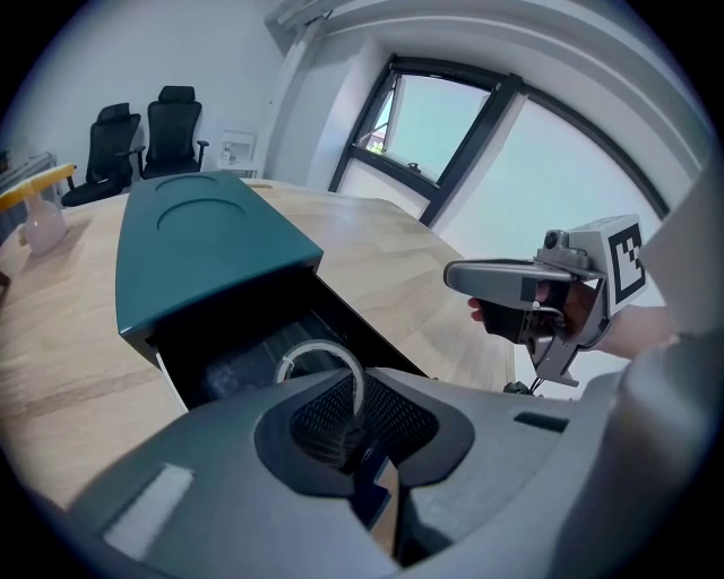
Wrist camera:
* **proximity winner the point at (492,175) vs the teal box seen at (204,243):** teal box seen at (204,243)
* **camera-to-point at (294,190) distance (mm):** 422
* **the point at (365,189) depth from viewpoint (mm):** 1303
